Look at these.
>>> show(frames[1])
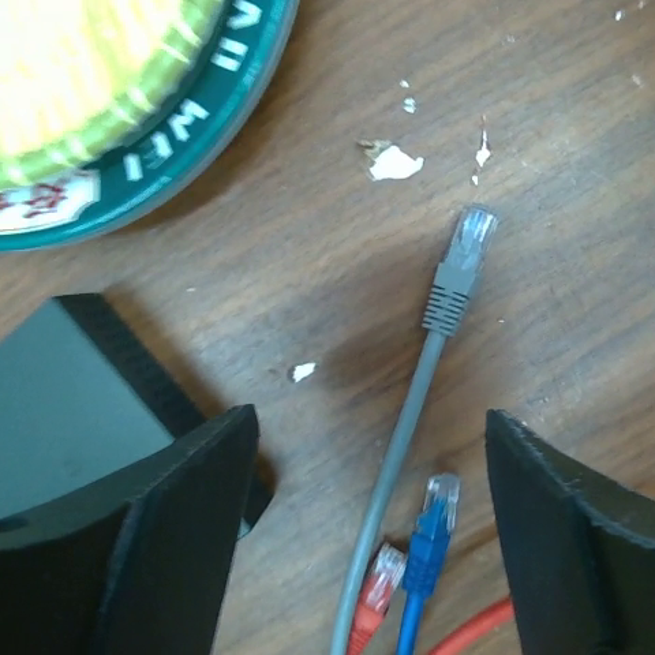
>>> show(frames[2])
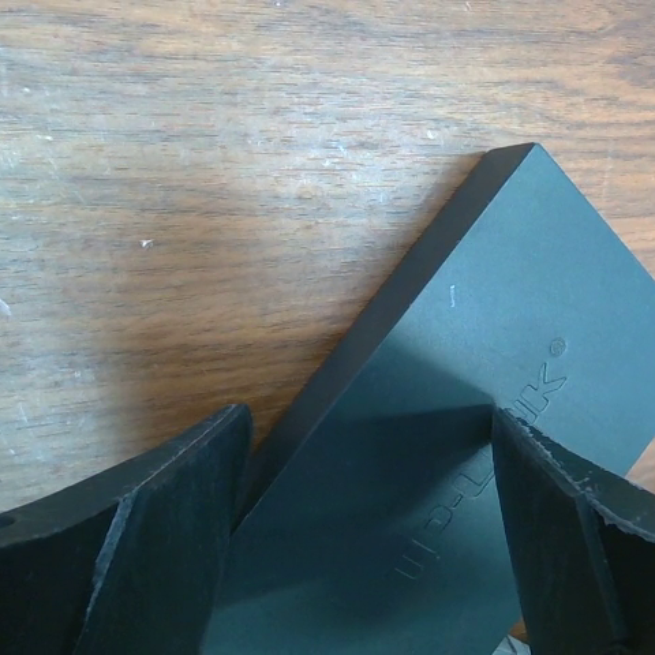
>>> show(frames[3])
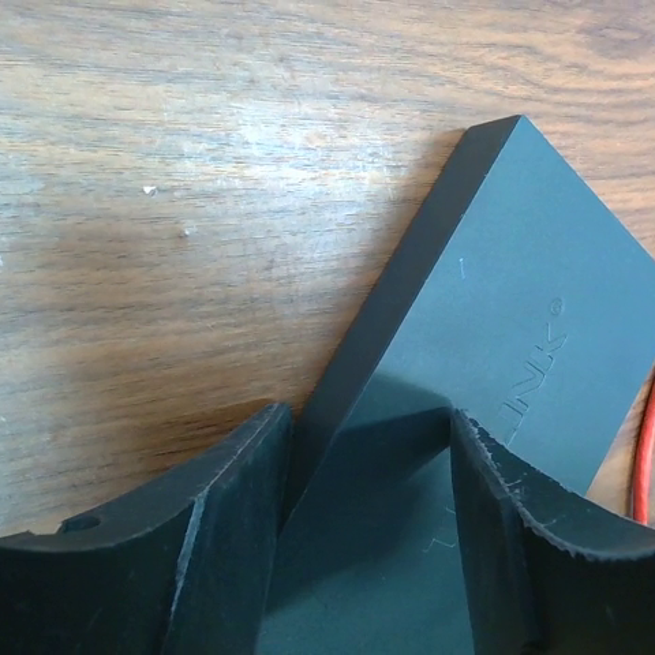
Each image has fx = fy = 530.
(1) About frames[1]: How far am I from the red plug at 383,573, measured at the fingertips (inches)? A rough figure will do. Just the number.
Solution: 3
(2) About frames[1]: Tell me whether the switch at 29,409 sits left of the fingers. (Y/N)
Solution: Y.
